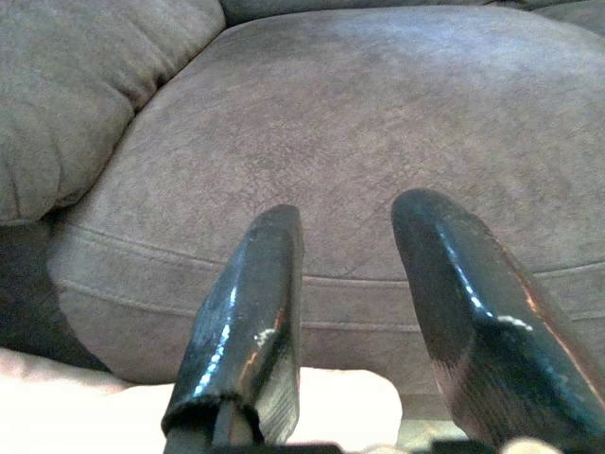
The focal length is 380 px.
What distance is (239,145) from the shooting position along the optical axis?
0.28 metres

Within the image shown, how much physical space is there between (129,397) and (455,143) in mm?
299

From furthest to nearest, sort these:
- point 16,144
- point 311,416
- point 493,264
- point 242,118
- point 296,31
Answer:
1. point 296,31
2. point 242,118
3. point 311,416
4. point 16,144
5. point 493,264

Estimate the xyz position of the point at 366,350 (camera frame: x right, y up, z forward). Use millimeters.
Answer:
(45, -92, 269)

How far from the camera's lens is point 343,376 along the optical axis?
260 millimetres

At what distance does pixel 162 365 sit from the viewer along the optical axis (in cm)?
28.7

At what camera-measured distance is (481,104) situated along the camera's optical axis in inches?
11.09

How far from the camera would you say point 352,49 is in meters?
0.36

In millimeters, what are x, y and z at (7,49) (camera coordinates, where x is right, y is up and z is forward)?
(-178, 103, 228)

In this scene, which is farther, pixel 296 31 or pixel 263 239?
pixel 296 31

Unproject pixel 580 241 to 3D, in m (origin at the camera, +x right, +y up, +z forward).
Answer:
(0.174, -0.013, 0.238)

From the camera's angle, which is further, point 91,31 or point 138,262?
point 91,31

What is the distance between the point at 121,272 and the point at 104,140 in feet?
0.32

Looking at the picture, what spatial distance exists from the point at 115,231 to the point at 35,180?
0.05 meters

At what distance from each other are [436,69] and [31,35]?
297mm

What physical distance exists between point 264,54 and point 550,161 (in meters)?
0.28

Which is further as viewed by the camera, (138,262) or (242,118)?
(242,118)

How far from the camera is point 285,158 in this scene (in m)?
0.27

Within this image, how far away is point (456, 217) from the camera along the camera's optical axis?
2.86 inches

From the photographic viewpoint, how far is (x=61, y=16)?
0.910ft

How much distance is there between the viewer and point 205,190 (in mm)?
258

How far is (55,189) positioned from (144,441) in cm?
17.6

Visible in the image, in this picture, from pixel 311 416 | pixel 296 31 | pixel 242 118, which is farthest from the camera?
pixel 296 31
